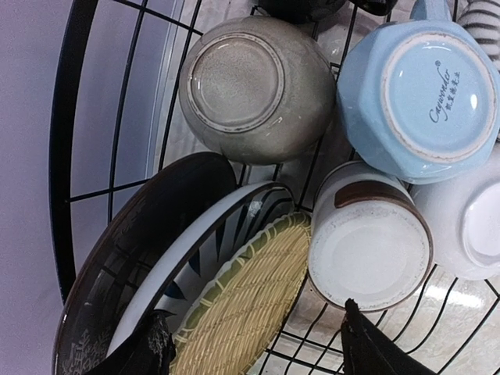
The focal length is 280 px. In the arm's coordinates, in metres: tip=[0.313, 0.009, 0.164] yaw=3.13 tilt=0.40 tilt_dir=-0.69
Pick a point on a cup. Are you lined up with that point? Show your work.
Cup: pixel (419, 83)
Going straight down, the gripper lands at: (292, 244)
Error right in the picture ≈ 0.056 m
Error up in the picture ≈ 0.087 m
Picture right, in the arm's axes = (cos(yaw), sin(yaw)) = (cos(3.13), sin(3.13)) = (-1.000, 0.012)
Picture up, in the arm's axes = (-sin(yaw), cos(yaw)) = (-0.012, -1.000)
Move = error right * picture right + error up * picture up = 0.056 * (-1.000, 0.012) + 0.087 * (-0.012, -1.000) = (-0.057, -0.086) m
Goal = tip + move = (0.313, 0.009) + (-0.057, -0.086) = (0.256, -0.077) m
Distance to move = sqrt((-0.057)^2 + (-0.086)^2) = 0.103 m
Lined up (within 0.02 m)? 0.103 >= 0.02, so no
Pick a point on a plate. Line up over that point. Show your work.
Plate: pixel (195, 258)
Going straight down, the gripper lands at: (292, 244)
Error right in the picture ≈ -0.027 m
Error up in the picture ≈ 0.020 m (as if seen from straight overhead; perspective puts the point's pixel below the landing spot)
Picture right, in the arm's axes = (cos(yaw), sin(yaw)) = (cos(3.13), sin(3.13)) = (-1.000, 0.012)
Picture up, in the arm's axes = (-sin(yaw), cos(yaw)) = (-0.012, -1.000)
Move = error right * picture right + error up * picture up = -0.027 * (-1.000, 0.012) + 0.020 * (-0.012, -1.000) = (0.027, -0.020) m
Goal = tip + move = (0.313, 0.009) + (0.027, -0.020) = (0.340, -0.011) m
Distance to move = sqrt(0.027^2 + (-0.020)^2) = 0.034 m
Already lined up (within 0.02 m)? 0.034 >= 0.02, so no
